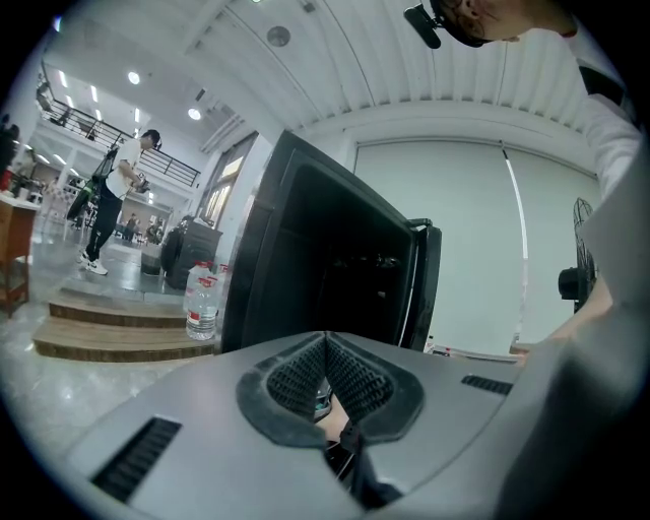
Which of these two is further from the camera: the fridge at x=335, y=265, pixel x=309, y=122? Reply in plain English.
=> In this photo, of the fridge at x=335, y=265 and pixel x=309, y=122, the more distant one is pixel x=309, y=122.
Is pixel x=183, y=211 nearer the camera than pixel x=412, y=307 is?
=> No
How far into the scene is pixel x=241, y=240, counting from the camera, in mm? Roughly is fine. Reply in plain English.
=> From the lens, pixel x=241, y=240 is about 150 mm away.
